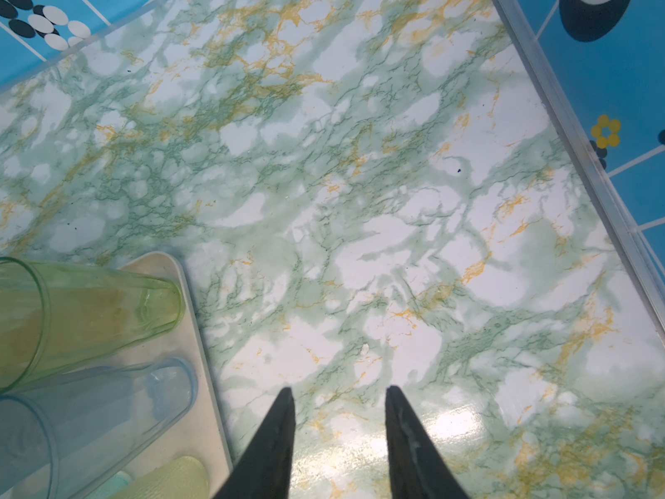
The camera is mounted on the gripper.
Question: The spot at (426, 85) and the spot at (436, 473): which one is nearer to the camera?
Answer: Pretty sure it's the spot at (436, 473).

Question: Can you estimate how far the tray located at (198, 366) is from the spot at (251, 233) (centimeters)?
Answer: Around 14.5 centimetres, point to point.

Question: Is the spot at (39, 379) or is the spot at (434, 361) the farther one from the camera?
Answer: The spot at (434, 361) is the farther one.

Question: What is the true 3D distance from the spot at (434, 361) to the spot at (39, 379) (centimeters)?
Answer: approx 30.2 centimetres

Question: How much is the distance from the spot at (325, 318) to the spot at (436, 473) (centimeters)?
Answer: Best guess: 22.5 centimetres.

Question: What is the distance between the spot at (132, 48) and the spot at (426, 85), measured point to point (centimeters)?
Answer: Approximately 38.3 centimetres.

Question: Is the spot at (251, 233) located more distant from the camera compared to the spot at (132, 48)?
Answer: no

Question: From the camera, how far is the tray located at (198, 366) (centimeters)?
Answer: Somewhere near 30.2 centimetres.

